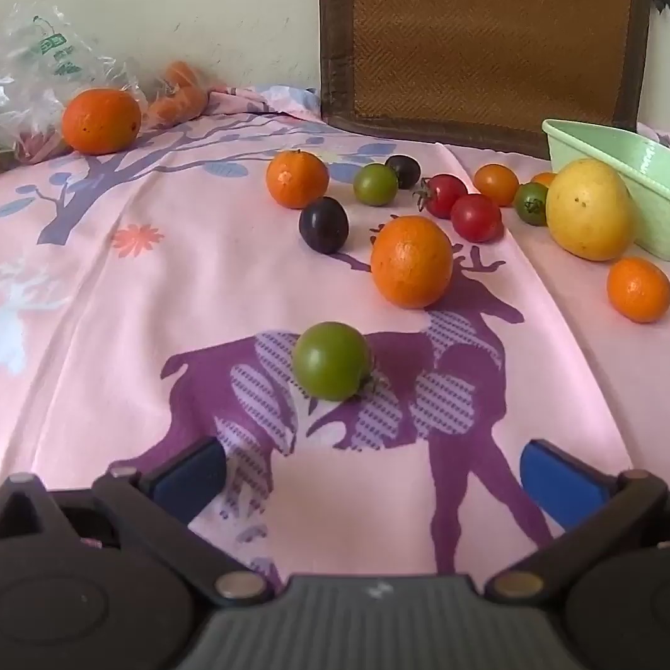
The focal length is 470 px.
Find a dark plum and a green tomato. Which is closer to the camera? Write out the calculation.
Dark plum: at (324, 225), depth ~ 23.6 cm
Green tomato: at (332, 361), depth ~ 16.1 cm
Compare the depths: 16.1 < 23.6
Answer: green tomato
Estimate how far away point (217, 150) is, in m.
0.35
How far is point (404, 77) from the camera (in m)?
0.47
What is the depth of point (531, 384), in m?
0.19
